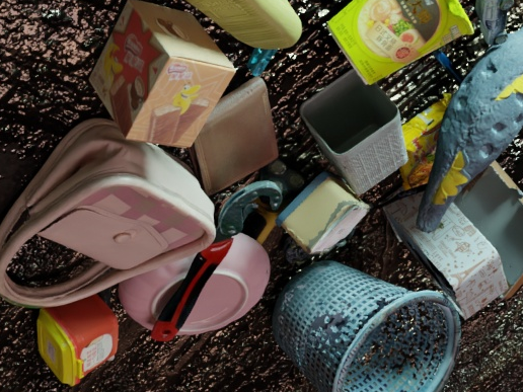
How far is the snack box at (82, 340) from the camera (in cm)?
110.0
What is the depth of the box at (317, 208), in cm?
112.8
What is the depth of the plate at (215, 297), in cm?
114.7
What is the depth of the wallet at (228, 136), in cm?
102.5
